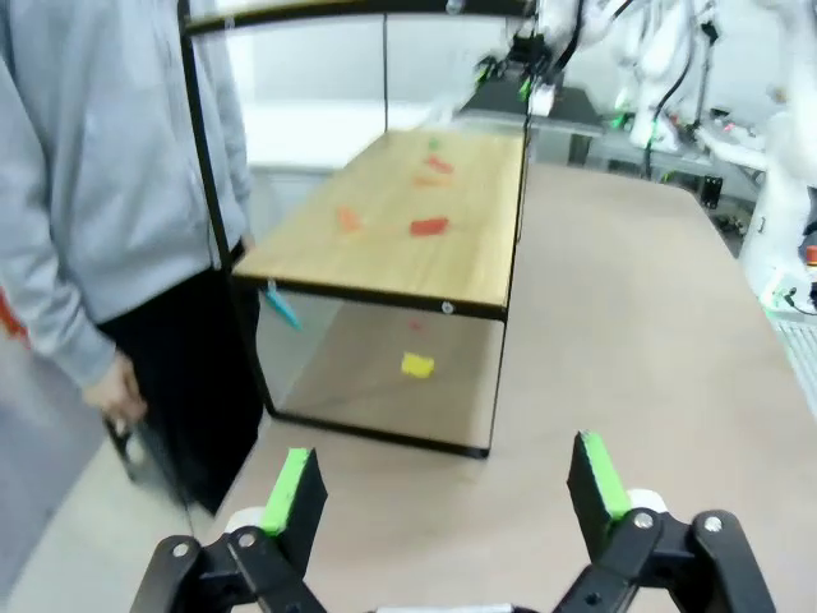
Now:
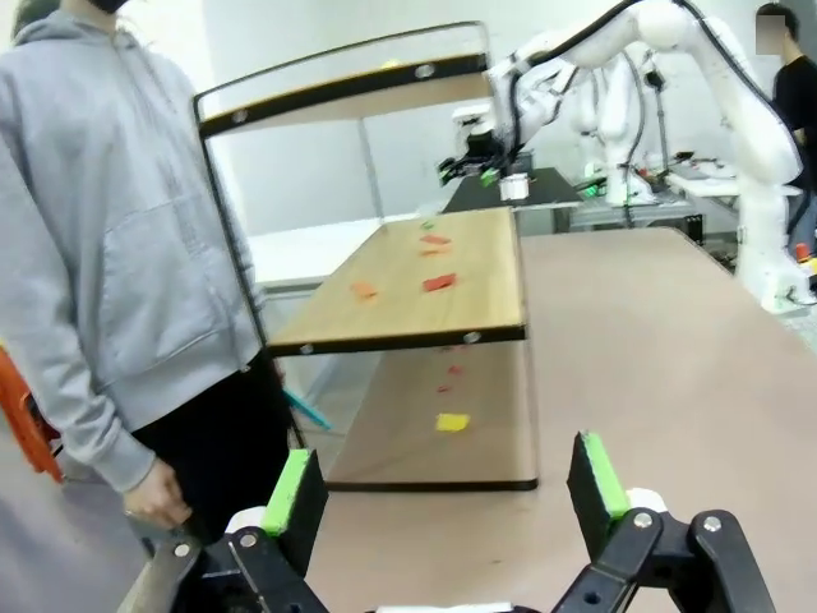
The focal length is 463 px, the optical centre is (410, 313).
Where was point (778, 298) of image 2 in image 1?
[775, 295]
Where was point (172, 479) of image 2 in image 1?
[131, 375]
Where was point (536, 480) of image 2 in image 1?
[489, 449]
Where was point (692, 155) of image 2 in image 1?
[727, 115]
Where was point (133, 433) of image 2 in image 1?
[96, 324]
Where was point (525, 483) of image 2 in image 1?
[478, 450]
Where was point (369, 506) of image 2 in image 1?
[319, 443]
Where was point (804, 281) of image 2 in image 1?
[807, 286]
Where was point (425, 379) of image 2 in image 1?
[402, 308]
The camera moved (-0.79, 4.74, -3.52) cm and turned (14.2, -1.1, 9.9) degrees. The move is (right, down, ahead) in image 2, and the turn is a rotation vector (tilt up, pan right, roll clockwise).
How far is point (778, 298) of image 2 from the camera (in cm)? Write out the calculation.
Match in image 1: (775, 295)
Lens distortion: too large to triangulate
Depth ≈ 76.2 cm
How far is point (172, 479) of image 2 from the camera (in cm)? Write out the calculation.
Match in image 1: (131, 375)
Lens distortion: too large to triangulate
Depth ≈ 52.8 cm
